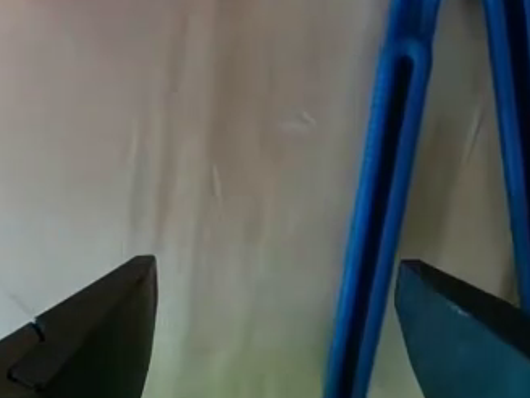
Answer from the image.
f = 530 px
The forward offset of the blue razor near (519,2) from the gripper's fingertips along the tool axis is 0.7 cm.
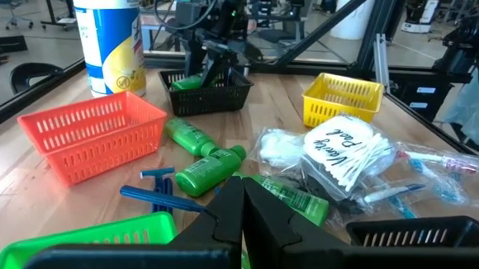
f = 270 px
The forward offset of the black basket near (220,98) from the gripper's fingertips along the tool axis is 37.9 cm.
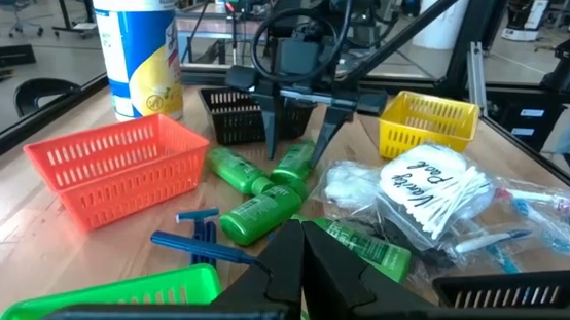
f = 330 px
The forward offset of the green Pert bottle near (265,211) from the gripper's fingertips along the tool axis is 19.2 cm.
